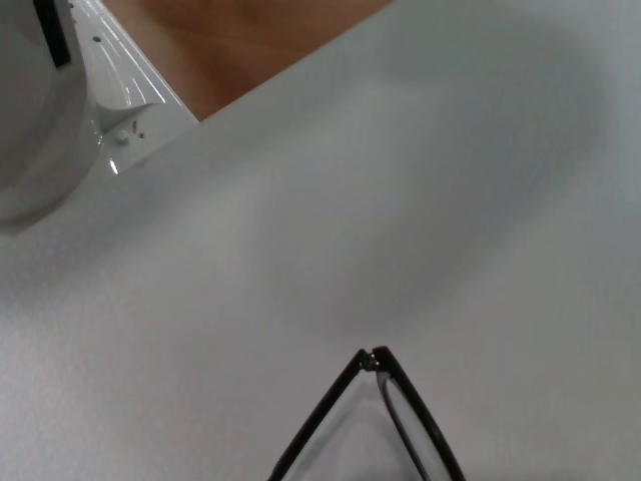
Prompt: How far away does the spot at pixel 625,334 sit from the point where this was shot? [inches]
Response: 9.2 inches.

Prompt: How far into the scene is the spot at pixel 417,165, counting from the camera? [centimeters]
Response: Its depth is about 23.2 centimeters.

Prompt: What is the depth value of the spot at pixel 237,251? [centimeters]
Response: 20.9 centimeters or so.

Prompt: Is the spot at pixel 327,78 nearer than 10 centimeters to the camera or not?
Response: no

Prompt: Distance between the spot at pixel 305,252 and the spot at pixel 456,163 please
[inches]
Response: About 2.8 inches.

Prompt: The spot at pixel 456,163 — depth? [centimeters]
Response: About 23.5 centimeters from the camera.

